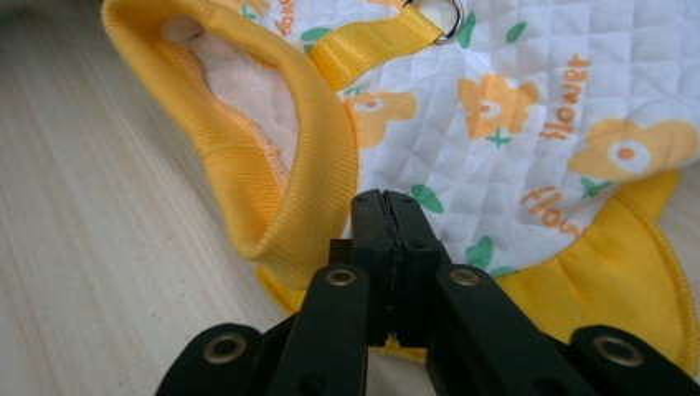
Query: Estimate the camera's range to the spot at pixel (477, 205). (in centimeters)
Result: 9.7
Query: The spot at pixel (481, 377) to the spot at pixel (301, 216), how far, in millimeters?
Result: 50
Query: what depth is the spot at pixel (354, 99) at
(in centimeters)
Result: 10.3
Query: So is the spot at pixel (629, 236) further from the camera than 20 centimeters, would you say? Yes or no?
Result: No
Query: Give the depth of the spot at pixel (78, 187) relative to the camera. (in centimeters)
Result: 14.5
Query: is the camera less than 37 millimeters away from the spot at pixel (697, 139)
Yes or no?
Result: No
